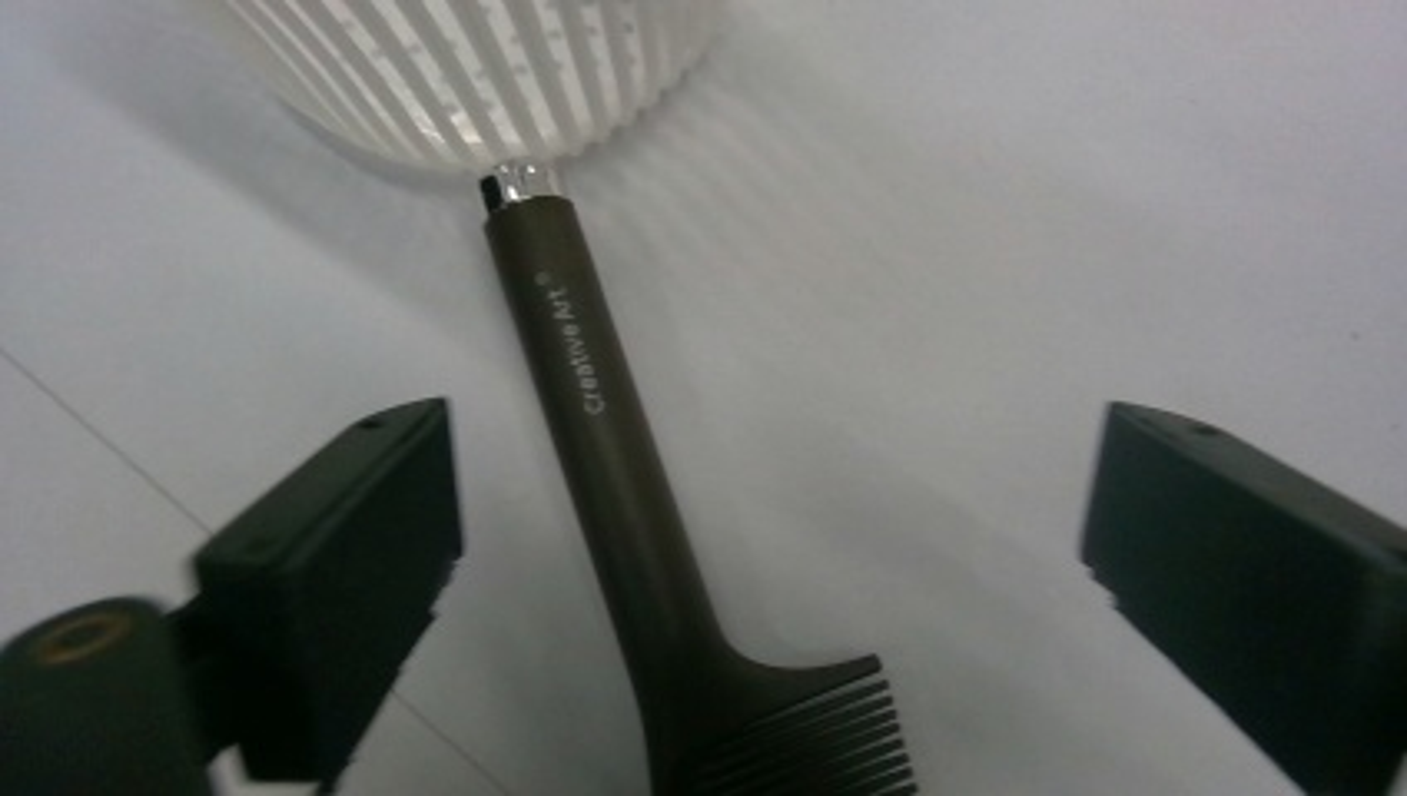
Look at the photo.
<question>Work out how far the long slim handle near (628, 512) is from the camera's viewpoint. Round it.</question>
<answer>13 cm</answer>
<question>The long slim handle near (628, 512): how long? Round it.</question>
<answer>9 cm</answer>
